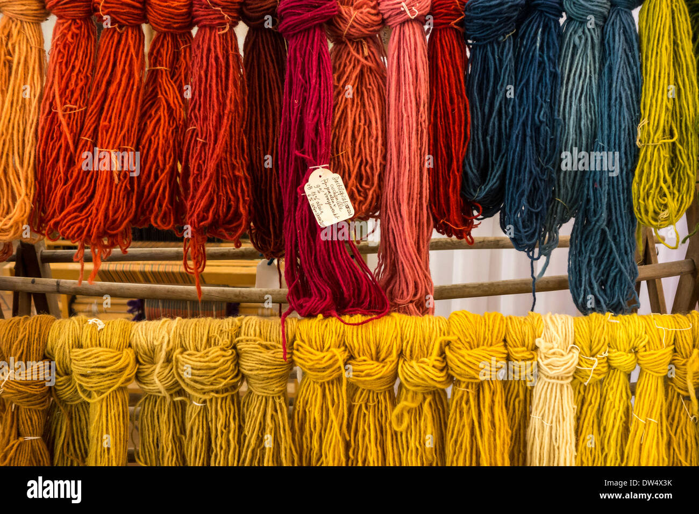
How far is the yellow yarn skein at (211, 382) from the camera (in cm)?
89.4
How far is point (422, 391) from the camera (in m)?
0.89
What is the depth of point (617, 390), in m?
0.91
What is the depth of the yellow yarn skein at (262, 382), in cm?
89.3
